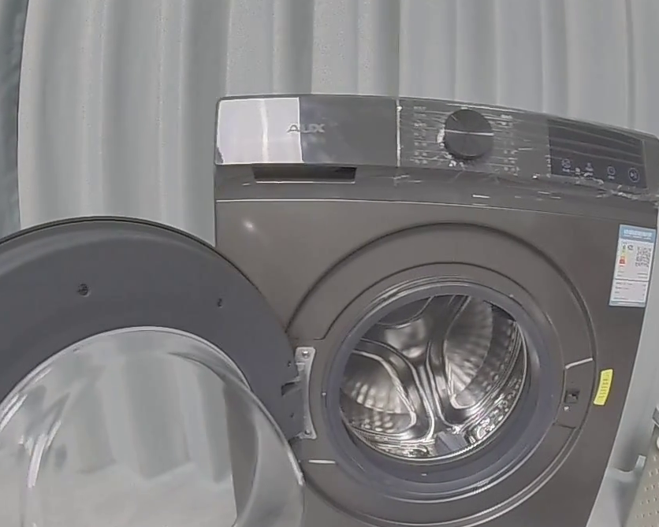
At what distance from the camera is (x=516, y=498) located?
1.734 ft

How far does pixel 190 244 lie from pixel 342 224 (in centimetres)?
19.8

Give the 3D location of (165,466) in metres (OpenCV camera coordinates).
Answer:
(-0.474, 0.566, 1.026)

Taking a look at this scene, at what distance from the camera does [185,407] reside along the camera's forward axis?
1.019 m

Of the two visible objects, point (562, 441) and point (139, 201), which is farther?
point (139, 201)

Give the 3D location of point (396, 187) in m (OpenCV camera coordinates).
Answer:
(0.078, -0.090, 0.482)

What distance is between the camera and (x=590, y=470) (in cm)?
51.9

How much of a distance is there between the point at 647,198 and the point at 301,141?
0.456 m

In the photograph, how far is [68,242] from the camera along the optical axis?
26.3 centimetres

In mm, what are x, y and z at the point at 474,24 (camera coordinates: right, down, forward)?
(332, -574, 888)

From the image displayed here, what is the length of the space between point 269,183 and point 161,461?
0.925 m

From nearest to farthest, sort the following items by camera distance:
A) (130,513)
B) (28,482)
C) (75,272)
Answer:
1. (28,482)
2. (75,272)
3. (130,513)

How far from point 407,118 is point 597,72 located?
76.6 centimetres

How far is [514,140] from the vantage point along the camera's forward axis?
472 millimetres

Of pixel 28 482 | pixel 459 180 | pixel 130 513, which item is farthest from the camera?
pixel 130 513

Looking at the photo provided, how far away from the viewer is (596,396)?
0.506 m

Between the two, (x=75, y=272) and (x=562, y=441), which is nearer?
(x=75, y=272)

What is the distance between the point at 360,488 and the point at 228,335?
32.8cm

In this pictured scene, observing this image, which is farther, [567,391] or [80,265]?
[567,391]

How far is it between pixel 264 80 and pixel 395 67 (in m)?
0.310

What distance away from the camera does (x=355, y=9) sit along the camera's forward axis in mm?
899

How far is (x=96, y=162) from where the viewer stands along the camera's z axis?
0.904m

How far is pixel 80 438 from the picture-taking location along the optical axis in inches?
38.21
